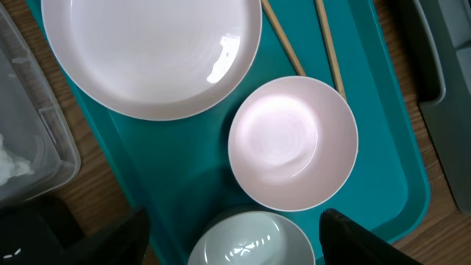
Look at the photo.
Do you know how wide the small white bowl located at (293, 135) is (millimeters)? 119 mm
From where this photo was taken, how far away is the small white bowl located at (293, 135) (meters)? 0.251 m
